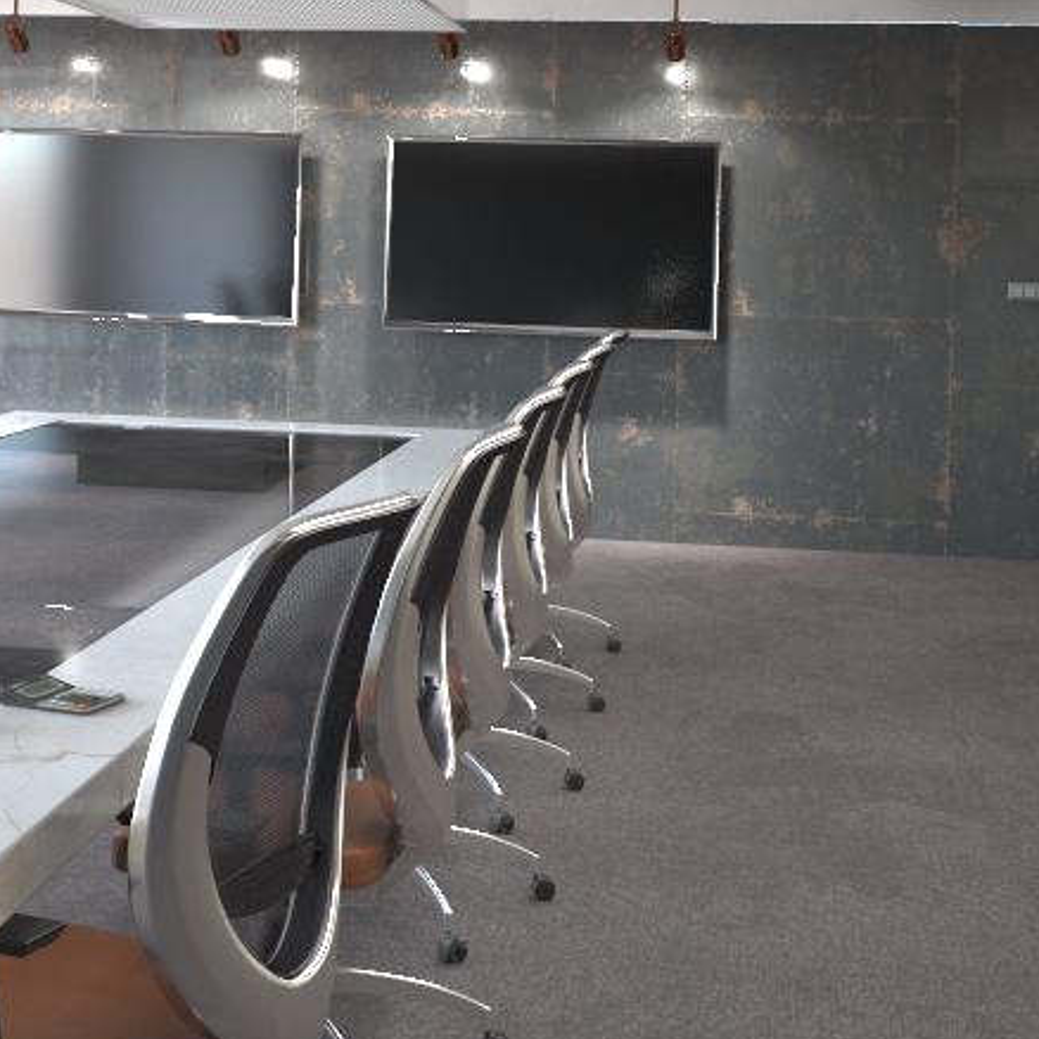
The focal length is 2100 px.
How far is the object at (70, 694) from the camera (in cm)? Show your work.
Endpoints: (5, 686), (118, 703)
True span ≈ 17.9 cm
Apparent span = √((118 − 5)² + (703 − 686)²) = 114 px
Distance = focal length × true span / apparent span = 2100 × 17.9 / 114 = 329.7 cm
